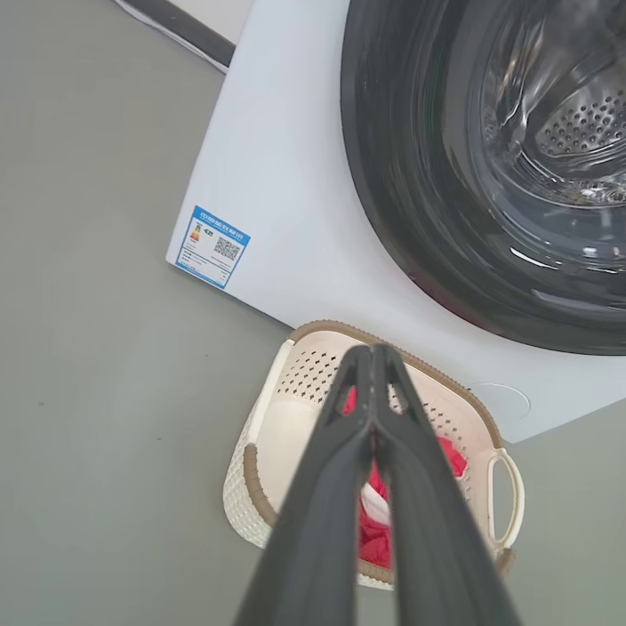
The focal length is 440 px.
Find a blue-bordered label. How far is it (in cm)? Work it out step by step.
Position in the image: (215, 242)
Endpoints: (184, 234), (238, 261)
Apparent size = sqrt((238 - 184)^2 + (261 - 234)^2) = 60 px
Real size ≈ 7.5 cm
Depth = focal length * real size / apparent size = 440 * 7.5 / 60 = 55.0 cm
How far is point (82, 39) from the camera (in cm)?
75.9
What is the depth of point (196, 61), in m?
0.892
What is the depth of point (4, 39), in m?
0.667
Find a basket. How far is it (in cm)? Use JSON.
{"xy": [286, 406], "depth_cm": 57.3}
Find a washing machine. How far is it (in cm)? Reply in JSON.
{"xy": [563, 180], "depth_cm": 44.5}
